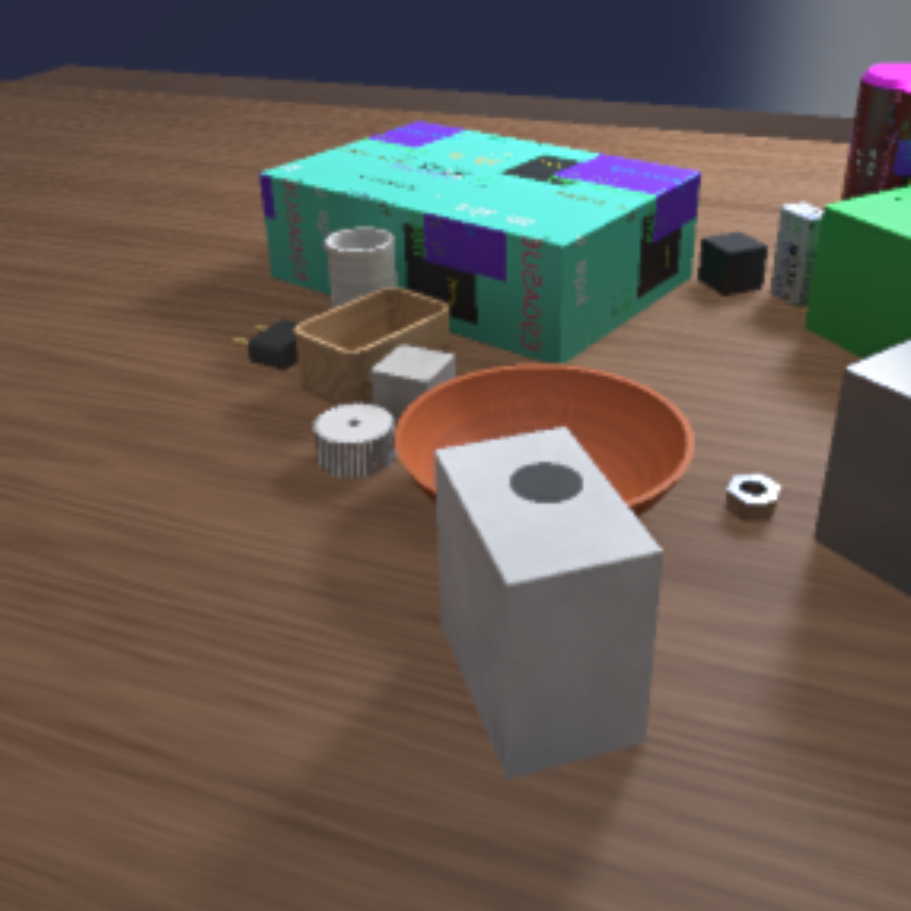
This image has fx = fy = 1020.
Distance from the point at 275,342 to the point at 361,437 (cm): 12.1
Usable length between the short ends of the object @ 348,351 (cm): 7.0
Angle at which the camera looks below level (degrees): 32
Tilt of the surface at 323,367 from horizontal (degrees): 90
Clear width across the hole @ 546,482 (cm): 2.3
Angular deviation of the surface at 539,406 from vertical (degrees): 39
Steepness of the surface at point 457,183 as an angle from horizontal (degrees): 0
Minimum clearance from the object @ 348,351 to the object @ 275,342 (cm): 1.7
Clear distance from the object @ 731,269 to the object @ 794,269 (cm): 0.7
